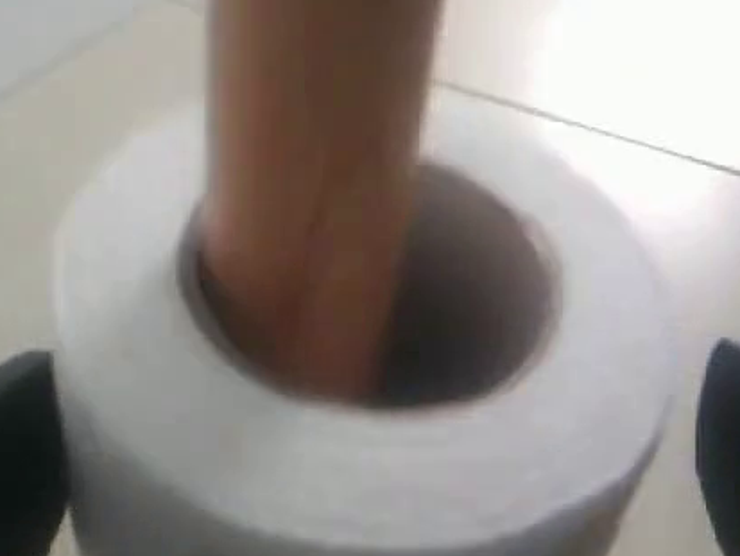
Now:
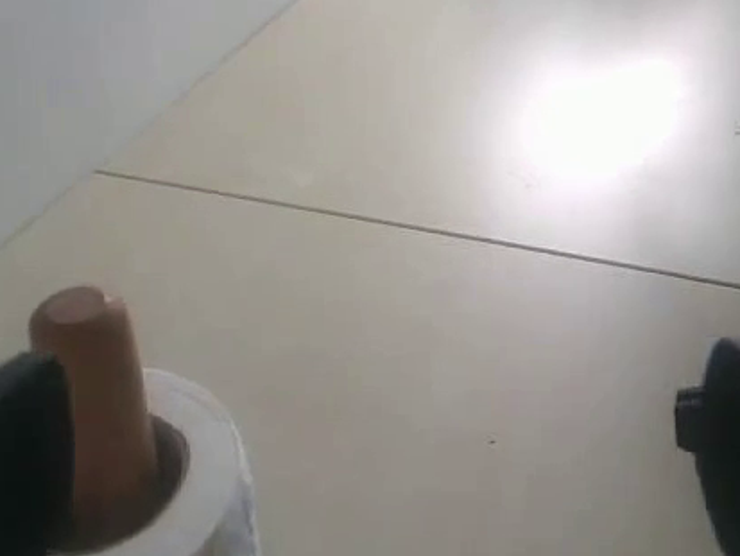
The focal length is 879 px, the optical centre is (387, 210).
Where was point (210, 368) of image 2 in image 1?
hidden
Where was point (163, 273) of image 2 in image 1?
hidden
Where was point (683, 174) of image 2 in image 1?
out of view
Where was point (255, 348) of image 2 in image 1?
hidden
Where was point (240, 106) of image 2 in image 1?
out of view
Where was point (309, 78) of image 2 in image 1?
out of view
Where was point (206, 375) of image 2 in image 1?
hidden
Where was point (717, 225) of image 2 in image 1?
out of view
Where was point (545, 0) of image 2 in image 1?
out of view
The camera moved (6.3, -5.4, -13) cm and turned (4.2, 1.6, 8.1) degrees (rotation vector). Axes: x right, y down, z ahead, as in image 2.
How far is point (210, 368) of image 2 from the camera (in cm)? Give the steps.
In image 1: hidden, so can't triangulate
Estimated depth ≈ 65.1 cm
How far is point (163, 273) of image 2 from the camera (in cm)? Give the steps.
In image 1: hidden, so can't triangulate
Estimated depth ≈ 75.0 cm
